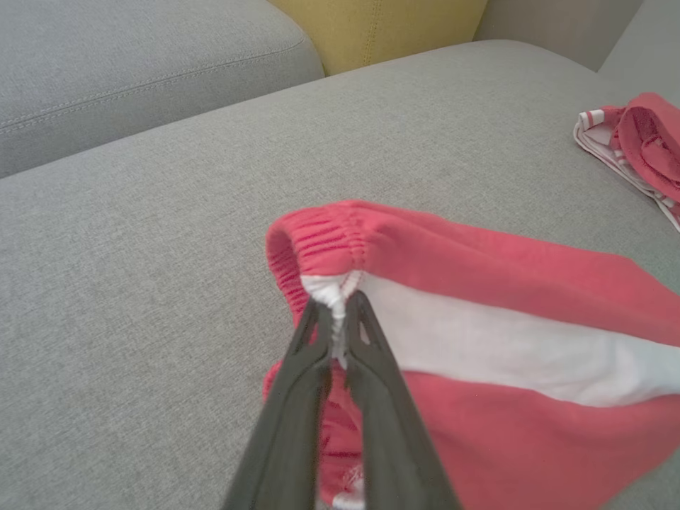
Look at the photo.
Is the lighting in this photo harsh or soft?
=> Soft and even
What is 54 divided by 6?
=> 9
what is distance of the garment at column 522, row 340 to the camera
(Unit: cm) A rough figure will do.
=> 13 centimetres or so.
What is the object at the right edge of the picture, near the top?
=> It is a bundled or folded piece of red and white fabric.
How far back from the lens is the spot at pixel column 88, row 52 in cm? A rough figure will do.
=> Close to 40 centimetres.
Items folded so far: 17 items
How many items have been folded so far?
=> 17 items
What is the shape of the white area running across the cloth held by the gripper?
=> A long band
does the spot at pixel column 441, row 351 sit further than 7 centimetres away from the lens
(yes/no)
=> yes
